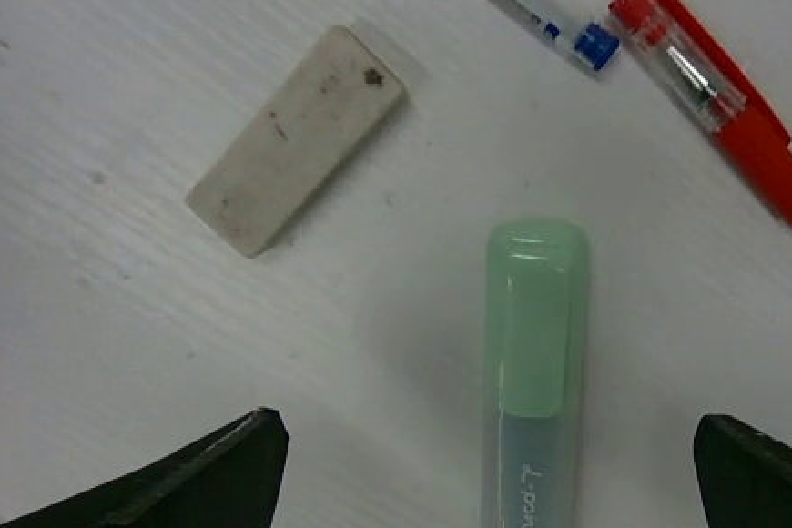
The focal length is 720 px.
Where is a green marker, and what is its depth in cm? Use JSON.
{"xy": [538, 257], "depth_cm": 17.4}
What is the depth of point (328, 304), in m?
0.18
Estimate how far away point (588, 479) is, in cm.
19.4
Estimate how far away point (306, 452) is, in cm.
19.5
